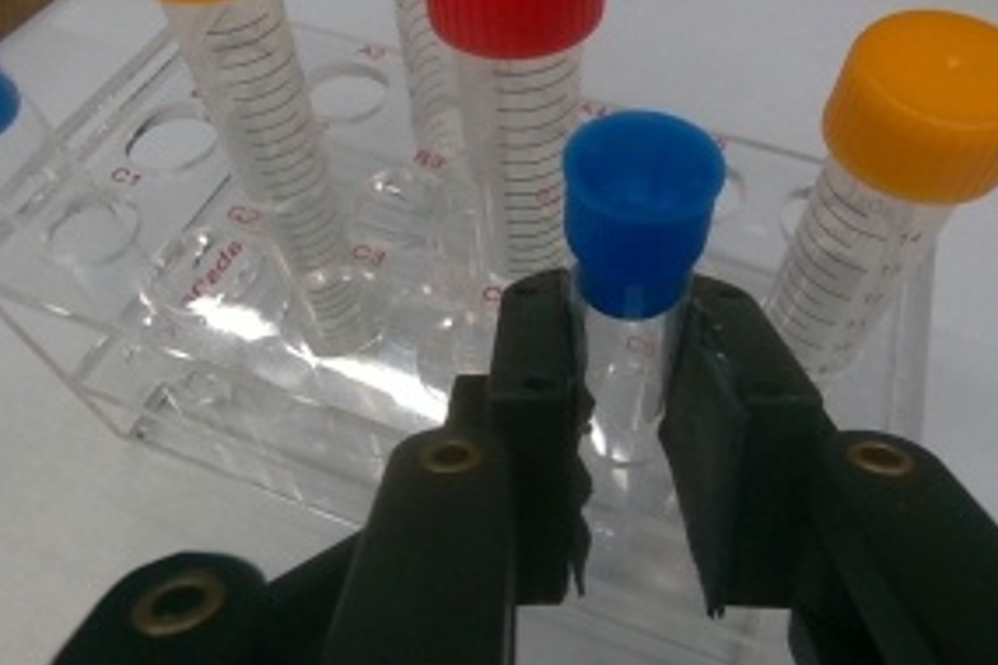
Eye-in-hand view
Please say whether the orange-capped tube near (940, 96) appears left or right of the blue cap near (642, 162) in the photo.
right
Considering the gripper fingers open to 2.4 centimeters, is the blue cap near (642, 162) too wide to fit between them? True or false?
false
